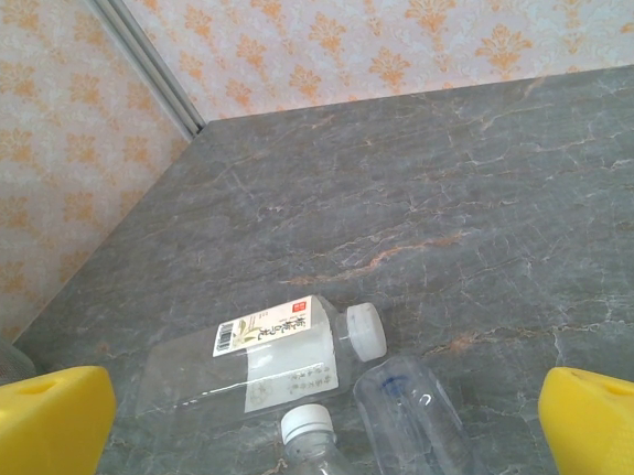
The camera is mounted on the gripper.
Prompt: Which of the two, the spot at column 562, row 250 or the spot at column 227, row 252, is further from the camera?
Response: spot at column 227, row 252

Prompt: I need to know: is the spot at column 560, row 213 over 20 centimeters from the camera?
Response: yes

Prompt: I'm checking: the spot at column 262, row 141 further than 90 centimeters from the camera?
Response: no

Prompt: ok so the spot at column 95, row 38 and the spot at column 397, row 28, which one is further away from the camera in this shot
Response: spot at column 95, row 38

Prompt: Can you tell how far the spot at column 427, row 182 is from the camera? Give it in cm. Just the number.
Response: 43.4

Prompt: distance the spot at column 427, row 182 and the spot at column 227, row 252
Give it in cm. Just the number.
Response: 23.3

